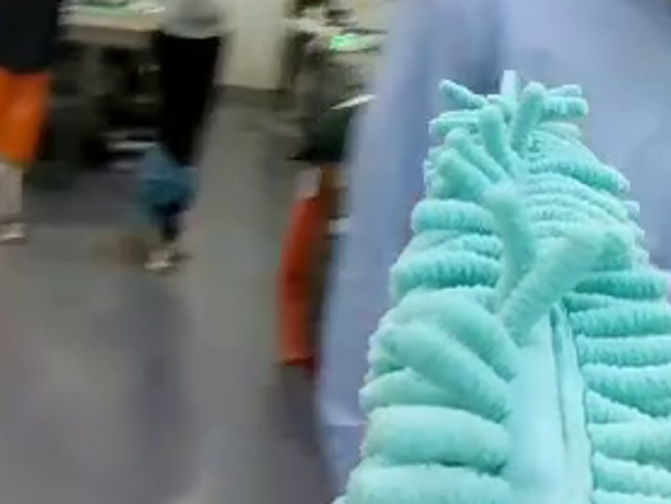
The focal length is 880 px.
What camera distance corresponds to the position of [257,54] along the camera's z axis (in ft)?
20.69

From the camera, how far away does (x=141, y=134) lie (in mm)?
4493

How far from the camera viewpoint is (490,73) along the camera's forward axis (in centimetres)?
72.2

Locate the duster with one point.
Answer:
(536, 427)

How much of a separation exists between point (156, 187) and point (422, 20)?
2768mm

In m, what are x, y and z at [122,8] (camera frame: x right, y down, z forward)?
(-1.049, -1.154, 4.048)

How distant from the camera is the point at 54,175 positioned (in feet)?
13.70

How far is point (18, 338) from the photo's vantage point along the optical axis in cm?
276.4

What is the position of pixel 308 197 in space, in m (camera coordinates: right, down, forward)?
(-0.085, -0.168, 2.724)

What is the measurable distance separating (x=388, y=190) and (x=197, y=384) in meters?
2.05

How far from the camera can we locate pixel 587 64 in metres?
0.73

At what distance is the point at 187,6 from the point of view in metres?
3.07

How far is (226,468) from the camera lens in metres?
2.32
